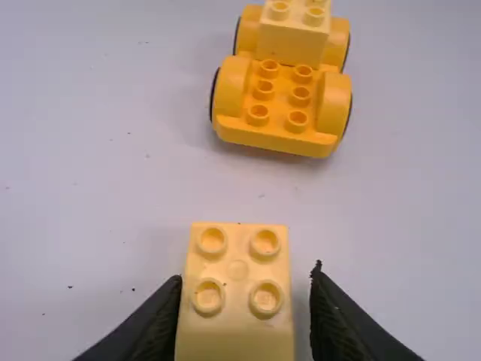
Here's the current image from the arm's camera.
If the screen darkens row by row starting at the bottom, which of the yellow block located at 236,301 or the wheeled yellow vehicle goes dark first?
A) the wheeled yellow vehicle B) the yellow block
B) the yellow block
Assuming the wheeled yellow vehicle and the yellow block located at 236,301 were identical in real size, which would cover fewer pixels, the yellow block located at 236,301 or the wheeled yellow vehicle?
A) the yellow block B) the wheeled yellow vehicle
B) the wheeled yellow vehicle
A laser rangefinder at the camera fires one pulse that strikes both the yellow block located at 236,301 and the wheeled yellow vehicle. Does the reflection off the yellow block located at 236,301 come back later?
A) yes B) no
B) no
